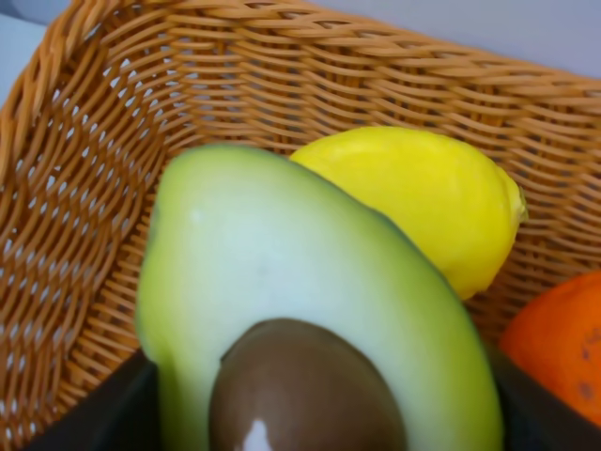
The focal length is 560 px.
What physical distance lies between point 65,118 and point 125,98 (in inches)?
0.97

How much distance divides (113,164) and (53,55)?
0.043m

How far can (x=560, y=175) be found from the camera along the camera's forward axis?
0.645 feet

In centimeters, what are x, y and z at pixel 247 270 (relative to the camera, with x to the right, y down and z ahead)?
(-0.8, 0.7, 8.9)

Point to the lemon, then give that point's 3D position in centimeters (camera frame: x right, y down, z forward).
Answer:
(423, 202), at (3.4, -0.7, 15.9)

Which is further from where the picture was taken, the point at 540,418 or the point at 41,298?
the point at 41,298

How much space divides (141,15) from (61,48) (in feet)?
0.097

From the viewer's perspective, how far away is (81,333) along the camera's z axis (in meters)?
0.208

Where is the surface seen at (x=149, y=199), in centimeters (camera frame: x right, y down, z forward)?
(-6.0, -1.2, 22.6)

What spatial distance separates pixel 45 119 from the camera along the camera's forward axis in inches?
7.15

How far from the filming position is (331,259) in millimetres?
87

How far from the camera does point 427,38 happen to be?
0.185 meters

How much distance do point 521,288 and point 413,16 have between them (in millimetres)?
104

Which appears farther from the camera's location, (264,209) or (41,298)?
(41,298)

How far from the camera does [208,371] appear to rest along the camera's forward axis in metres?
0.091

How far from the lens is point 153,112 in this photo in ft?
0.712

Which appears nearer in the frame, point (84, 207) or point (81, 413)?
point (81, 413)

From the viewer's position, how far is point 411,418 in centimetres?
8.4
